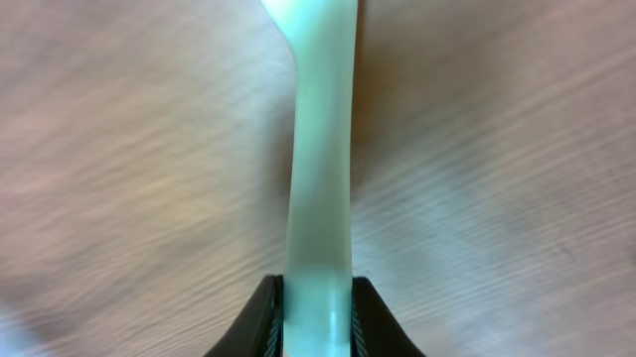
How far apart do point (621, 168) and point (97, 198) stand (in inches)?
7.72

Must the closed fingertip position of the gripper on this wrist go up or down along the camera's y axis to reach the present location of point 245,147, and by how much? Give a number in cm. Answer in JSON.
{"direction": "up", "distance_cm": 4.6}

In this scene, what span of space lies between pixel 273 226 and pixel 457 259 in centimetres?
7.5

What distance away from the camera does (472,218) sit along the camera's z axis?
0.398 ft

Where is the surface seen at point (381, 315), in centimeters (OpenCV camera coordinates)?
(1.4, 2.9, 6.8)

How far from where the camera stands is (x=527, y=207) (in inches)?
4.64

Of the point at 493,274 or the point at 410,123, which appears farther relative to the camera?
the point at 493,274

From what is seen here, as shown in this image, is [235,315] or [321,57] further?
[235,315]

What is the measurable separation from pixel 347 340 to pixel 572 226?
0.098 m

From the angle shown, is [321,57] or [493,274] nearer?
[321,57]

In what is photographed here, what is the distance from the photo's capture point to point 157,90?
4.42 inches

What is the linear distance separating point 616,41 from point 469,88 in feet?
0.139

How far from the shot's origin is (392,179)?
0.118m

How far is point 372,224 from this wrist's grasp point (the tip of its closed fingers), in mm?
42

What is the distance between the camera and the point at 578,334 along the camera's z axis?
139 millimetres

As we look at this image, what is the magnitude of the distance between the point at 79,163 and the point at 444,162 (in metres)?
0.139

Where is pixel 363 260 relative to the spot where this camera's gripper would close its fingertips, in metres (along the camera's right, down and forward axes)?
(0.020, -0.001, 0.038)

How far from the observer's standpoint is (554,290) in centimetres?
13.1

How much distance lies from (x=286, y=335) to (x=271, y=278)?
0.052 ft

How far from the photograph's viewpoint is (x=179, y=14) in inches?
4.02

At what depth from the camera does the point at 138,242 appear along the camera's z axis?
13.9 cm

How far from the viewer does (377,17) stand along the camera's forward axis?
0.321ft

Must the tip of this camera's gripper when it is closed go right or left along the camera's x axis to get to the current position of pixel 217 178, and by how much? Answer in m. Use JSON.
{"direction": "left", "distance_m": 0.037}

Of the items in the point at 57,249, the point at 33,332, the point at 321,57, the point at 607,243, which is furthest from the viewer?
the point at 33,332

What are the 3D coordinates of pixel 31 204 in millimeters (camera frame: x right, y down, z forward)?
(-120, 12, 135)

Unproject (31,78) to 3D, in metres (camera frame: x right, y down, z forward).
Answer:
(-0.101, -0.035, 0.114)

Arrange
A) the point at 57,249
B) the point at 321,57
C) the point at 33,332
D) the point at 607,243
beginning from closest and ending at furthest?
the point at 321,57 < the point at 607,243 < the point at 57,249 < the point at 33,332
